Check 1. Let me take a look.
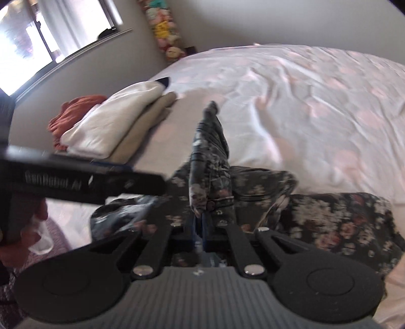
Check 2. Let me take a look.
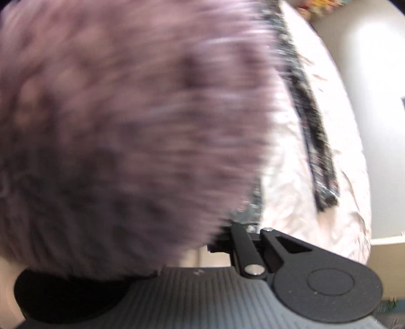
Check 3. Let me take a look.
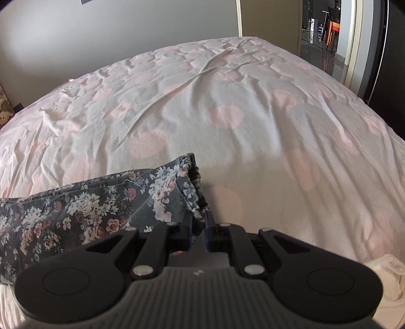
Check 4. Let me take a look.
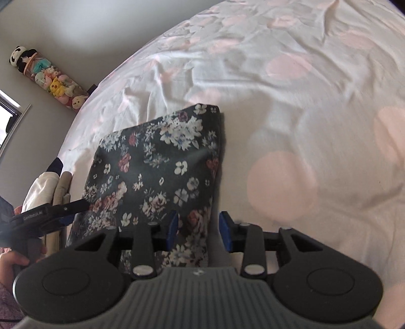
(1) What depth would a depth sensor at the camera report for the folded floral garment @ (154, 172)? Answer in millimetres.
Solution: 199 millimetres.
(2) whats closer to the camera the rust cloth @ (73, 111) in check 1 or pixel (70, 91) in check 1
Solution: The rust cloth @ (73, 111) in check 1.
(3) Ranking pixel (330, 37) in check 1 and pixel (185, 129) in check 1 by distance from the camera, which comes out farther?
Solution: Pixel (330, 37) in check 1.
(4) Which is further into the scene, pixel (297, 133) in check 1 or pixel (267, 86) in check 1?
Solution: Pixel (267, 86) in check 1.
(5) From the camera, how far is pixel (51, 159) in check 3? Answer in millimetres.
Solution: 354 millimetres.
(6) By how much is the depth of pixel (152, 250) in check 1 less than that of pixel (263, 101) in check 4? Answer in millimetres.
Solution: 155 millimetres.
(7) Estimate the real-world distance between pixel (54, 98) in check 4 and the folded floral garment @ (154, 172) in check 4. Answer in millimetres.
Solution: 2158 millimetres.
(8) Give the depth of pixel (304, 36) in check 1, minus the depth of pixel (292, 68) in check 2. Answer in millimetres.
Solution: 836 millimetres.
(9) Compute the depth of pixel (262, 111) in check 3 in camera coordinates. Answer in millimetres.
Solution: 345 millimetres.
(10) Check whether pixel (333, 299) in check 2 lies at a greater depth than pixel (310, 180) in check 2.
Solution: No.
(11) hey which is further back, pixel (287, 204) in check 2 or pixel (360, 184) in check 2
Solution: Pixel (360, 184) in check 2.
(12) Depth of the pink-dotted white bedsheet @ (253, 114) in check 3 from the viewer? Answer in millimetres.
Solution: 344 millimetres.
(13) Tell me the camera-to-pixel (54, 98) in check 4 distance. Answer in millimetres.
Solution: 1506 millimetres.
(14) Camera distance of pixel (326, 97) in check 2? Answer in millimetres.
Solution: 527 millimetres.
